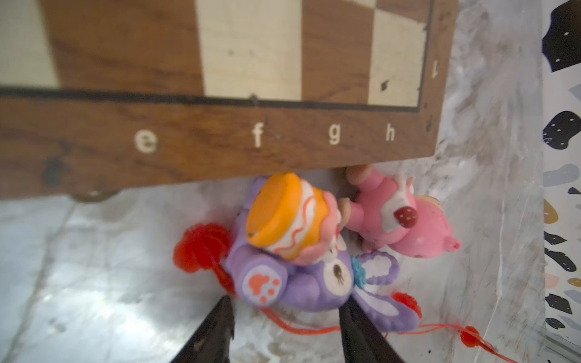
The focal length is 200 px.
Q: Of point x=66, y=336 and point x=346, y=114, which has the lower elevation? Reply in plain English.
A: The one that's lower is point x=66, y=336.
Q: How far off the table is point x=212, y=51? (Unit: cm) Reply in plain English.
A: Point x=212, y=51 is 2.6 cm above the table.
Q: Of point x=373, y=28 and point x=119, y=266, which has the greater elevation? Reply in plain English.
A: Of point x=373, y=28 and point x=119, y=266, point x=373, y=28 is higher.
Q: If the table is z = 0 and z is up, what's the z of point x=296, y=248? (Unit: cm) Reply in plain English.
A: Measured up from the table, point x=296, y=248 is at 3.3 cm.
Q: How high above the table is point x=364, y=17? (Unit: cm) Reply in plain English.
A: Relative to the table, the height of point x=364, y=17 is 2.7 cm.
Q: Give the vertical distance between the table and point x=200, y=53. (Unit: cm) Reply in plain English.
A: Measured up from the table, point x=200, y=53 is at 2.6 cm.
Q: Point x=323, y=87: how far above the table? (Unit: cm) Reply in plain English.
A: Relative to the table, the height of point x=323, y=87 is 2.7 cm.
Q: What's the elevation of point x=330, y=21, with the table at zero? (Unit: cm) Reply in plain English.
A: Measured up from the table, point x=330, y=21 is at 2.7 cm.
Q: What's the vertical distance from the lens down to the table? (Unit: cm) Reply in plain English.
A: The lens's height over the table is 8.6 cm.
